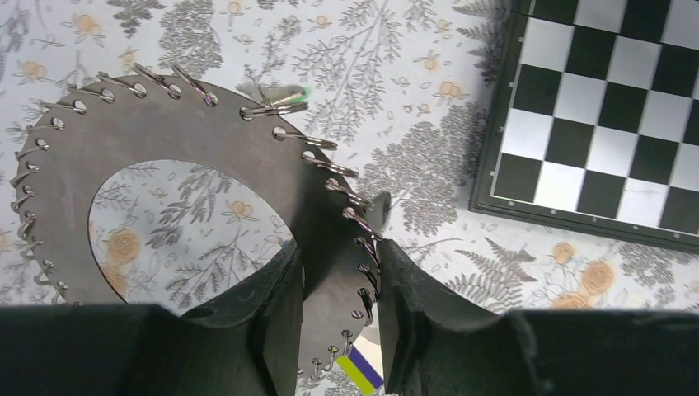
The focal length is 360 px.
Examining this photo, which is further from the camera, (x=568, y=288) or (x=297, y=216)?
(x=568, y=288)

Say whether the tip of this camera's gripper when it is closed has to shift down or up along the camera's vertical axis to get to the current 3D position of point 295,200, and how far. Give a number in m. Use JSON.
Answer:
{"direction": "up", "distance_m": 0.019}

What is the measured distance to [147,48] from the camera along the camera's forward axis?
0.289m

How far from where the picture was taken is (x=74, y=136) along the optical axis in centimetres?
12.7

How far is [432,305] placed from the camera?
7.8cm

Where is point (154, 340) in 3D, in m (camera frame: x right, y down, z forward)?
(-0.022, 0.015, 0.038)

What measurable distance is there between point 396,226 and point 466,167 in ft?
0.256

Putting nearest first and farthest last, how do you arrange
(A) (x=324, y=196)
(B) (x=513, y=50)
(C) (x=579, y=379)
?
1. (C) (x=579, y=379)
2. (A) (x=324, y=196)
3. (B) (x=513, y=50)

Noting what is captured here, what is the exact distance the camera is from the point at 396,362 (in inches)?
4.20

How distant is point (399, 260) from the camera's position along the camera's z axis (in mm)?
112

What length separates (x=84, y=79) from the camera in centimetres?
29.0

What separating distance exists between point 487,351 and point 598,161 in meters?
0.305

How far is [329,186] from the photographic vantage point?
126mm

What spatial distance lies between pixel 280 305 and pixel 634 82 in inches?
13.06

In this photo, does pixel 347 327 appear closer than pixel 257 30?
Yes

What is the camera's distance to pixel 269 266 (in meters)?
0.105

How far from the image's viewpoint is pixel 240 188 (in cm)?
29.9

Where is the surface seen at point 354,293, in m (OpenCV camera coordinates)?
(0.001, 0.036, 0.140)

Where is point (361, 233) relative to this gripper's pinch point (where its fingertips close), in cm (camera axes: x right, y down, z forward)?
(0.6, -0.7, -1.9)

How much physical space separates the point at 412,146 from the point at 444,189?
0.151 ft

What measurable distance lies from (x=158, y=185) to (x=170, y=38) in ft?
0.398

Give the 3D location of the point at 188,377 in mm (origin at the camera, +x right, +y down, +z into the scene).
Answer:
(-22, 23, 47)

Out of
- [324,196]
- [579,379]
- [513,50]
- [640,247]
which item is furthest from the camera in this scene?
[640,247]

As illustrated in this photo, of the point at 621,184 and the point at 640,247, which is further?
the point at 640,247

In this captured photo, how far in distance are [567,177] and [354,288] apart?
23.2cm

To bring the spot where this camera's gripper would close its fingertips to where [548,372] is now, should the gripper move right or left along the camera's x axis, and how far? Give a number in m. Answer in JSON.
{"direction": "right", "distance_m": 0.020}

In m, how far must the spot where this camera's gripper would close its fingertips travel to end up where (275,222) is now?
0.165
